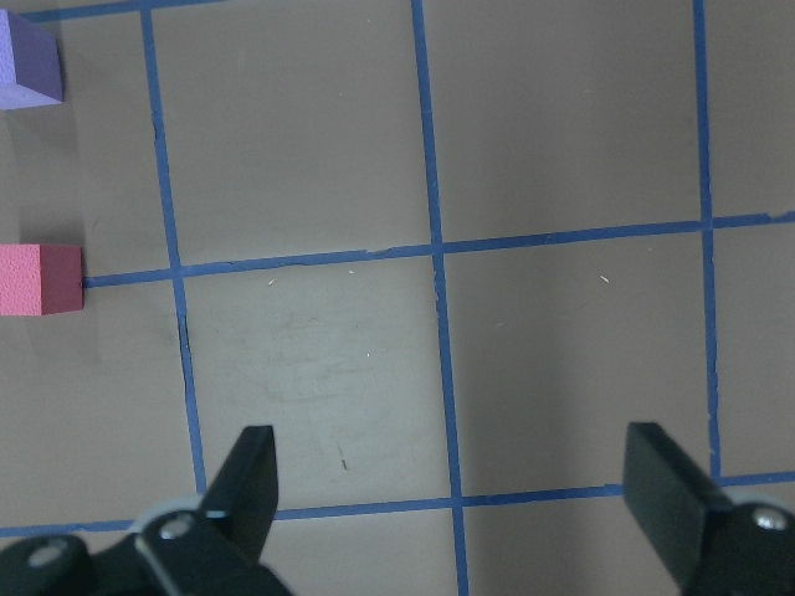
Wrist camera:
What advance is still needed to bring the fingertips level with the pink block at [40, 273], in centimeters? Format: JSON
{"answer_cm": 31.4}
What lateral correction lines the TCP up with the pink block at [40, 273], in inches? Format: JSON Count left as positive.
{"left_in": 12.6}
